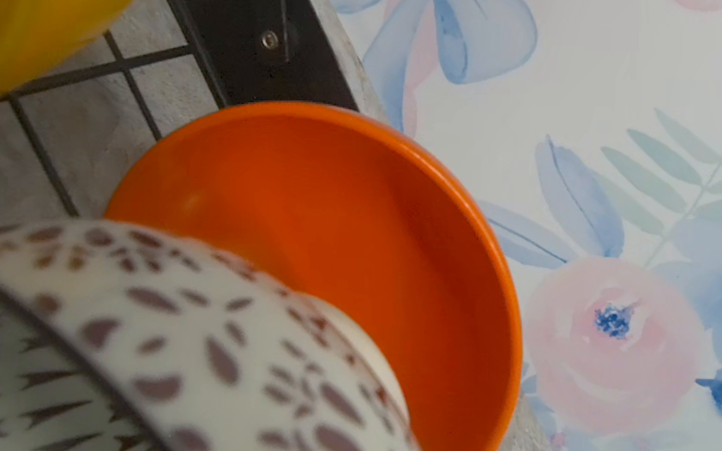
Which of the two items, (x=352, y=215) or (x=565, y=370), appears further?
(x=565, y=370)

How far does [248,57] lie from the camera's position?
0.624ft

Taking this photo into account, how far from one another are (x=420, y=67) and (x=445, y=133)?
0.141 ft

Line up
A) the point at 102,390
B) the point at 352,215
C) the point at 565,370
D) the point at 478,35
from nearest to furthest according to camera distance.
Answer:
the point at 102,390
the point at 352,215
the point at 478,35
the point at 565,370

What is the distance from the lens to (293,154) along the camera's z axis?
14.0cm

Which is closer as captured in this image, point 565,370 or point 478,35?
point 478,35

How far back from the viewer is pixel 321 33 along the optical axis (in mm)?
183

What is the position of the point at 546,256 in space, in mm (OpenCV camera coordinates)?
(127, 20, 379)

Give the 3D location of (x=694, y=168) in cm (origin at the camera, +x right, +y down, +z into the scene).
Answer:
(19.9, -3.2, 31.9)

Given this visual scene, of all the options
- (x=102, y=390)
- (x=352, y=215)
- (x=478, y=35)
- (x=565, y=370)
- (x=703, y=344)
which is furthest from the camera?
(x=565, y=370)

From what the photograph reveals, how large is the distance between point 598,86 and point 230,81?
0.220 m

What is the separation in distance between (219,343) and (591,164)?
320 millimetres

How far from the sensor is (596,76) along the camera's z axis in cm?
31.5

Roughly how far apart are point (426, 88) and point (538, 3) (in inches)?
3.28

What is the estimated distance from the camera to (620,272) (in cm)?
36.7

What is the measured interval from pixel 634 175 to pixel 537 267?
8.9 cm

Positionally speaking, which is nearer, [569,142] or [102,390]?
[102,390]

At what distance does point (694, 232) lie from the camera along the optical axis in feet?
1.105

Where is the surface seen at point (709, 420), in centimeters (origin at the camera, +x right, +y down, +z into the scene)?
(25.2, 13.2, 39.5)

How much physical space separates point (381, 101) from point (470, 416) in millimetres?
251

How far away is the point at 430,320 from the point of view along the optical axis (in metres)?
0.145

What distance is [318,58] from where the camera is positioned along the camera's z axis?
18.6 centimetres

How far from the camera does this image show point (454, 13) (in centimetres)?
32.7
